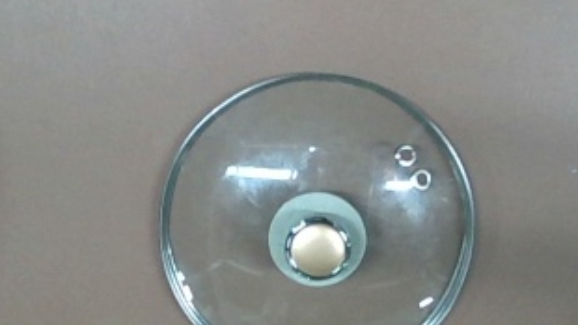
<question>Width of the tan knob please.</question>
<answer>about 41 mm</answer>
<question>Estimate the distance from the camera to the lid seen at [317, 198].</question>
<answer>about 526 mm</answer>
<question>Where along the depth axis is the tan knob, counting from the camera?</question>
<answer>about 498 mm</answer>
